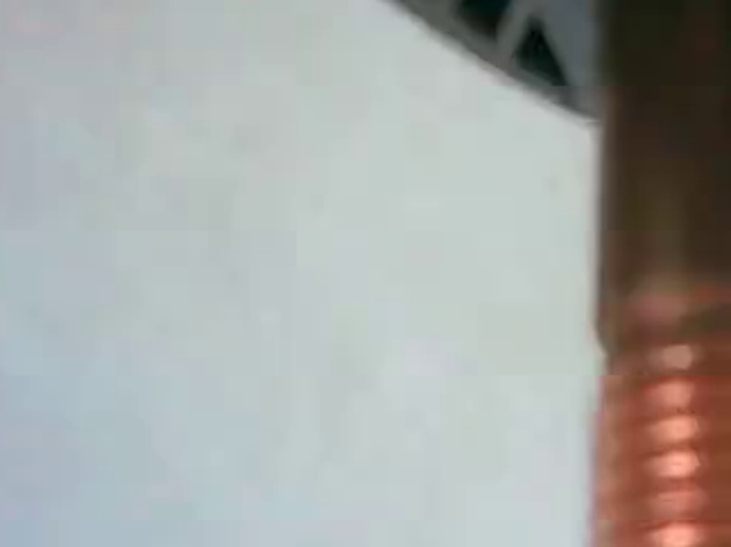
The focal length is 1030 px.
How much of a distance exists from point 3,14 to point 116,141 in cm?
2.4

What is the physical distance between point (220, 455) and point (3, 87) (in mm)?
76

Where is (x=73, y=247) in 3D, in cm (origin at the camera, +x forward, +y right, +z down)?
(17.4, -4.8, -0.4)

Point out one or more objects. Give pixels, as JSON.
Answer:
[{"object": "copper bolt", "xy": [709, 505]}]

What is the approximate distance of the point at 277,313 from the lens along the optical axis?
0.584ft

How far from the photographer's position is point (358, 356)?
18.2cm

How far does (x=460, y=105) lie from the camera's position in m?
0.159

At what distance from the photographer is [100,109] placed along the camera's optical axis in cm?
16.1

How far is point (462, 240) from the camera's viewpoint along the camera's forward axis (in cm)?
17.1

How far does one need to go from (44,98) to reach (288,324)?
54 mm

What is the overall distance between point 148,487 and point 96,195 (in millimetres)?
60

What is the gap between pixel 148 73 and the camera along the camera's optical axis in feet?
0.519

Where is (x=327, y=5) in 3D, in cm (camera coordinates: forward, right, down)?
(15.2, -0.6, -3.9)

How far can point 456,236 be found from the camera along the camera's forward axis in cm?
17.0

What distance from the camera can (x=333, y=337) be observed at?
180 millimetres
